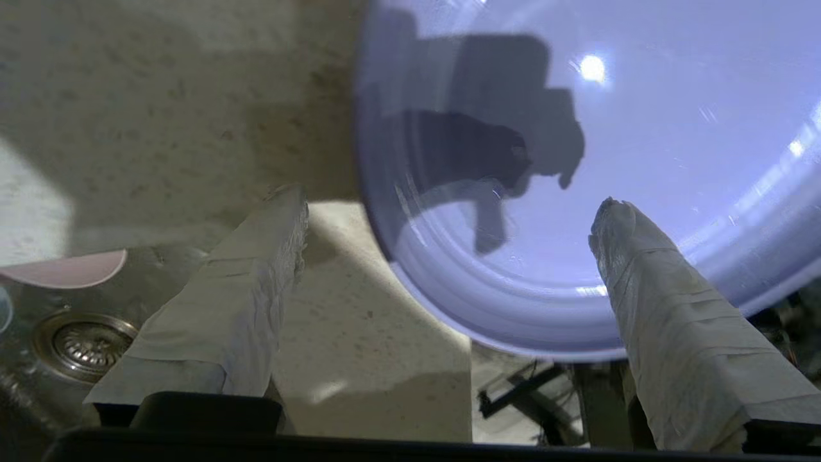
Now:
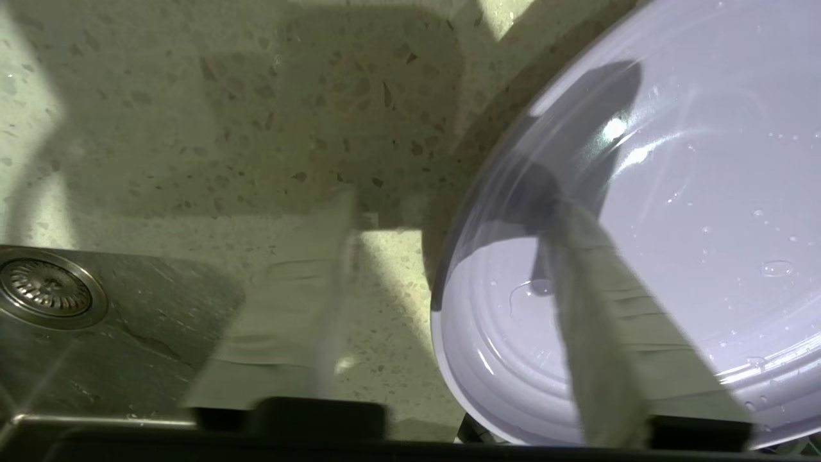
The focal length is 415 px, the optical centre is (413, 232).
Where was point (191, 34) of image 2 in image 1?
[88, 26]
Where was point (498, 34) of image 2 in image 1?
out of view
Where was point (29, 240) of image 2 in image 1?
[22, 256]
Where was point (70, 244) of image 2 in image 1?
[56, 252]
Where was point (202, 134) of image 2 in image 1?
[130, 117]
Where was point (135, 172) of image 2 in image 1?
[87, 169]
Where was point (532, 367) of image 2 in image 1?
[508, 276]
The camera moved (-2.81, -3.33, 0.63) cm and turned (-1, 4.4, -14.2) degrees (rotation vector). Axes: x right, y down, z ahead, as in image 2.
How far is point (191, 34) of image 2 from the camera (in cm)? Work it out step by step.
In image 1: (88, 26)
Lens distortion: small
With the camera's turn undone = (88, 26) rotated by (1, -4.4, 14.2) degrees = (97, -79)
Parallax in y = -79 − 34 = -113 px
Pixels from centre = -79 − 232 = -311 px
Depth = (focal length × move down − pixels from centre × move ahead) ÷ parallax = (415 × (-3.33) − (-311) × 0.63) ÷ (-113) = (-1381.95 − (-195.93)) ÷ (-113) = -1186.02 ÷ (-113) = 10.5 cm
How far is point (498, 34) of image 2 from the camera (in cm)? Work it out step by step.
In image 1: out of view, so can't triangulate
Estimated depth ≈ 10.7 cm
